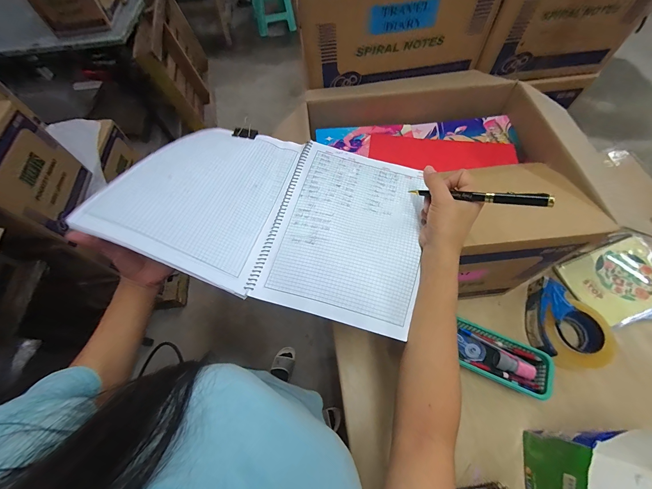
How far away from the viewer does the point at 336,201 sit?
1.349 feet

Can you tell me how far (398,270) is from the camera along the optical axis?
364 millimetres

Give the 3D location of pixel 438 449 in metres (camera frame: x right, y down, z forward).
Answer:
(0.114, 0.208, 0.284)

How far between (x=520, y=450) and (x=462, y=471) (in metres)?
0.116

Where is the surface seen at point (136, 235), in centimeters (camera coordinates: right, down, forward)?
(-22.9, -1.1, 33.7)

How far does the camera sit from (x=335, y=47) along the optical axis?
2.068ft

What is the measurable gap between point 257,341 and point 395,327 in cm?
165.3

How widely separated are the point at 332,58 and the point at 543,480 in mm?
911

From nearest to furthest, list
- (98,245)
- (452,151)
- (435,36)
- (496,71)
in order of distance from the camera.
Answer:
(98,245), (452,151), (435,36), (496,71)

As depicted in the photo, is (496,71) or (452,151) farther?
(496,71)

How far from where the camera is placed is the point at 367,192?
42.9 cm

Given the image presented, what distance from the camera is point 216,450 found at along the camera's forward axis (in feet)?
0.640

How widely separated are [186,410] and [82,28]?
2.469 meters

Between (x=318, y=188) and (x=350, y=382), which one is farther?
(x=350, y=382)

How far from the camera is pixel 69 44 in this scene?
1.766 metres

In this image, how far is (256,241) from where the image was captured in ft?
1.282

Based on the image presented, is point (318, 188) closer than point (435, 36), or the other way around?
point (318, 188)

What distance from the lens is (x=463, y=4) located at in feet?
1.926

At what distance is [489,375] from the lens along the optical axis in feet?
1.802

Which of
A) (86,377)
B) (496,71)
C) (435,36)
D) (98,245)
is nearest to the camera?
(86,377)

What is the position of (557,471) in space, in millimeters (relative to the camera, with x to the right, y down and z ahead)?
(364, 357, 440)

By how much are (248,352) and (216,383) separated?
1.713 meters

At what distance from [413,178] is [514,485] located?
567 mm
